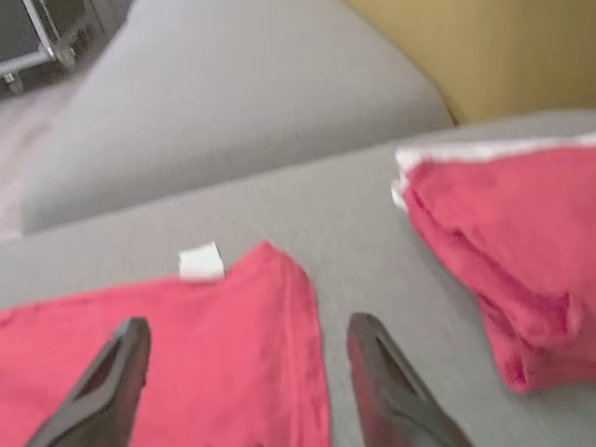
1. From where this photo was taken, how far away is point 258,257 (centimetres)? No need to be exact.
Approximately 28 cm
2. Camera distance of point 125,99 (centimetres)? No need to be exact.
Approximately 71 cm
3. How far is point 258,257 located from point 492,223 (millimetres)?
Approximately 121 mm
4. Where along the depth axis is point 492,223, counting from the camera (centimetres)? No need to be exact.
Approximately 24 cm
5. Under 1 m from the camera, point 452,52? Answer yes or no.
Yes
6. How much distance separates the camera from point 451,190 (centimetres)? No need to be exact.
Approximately 28 cm
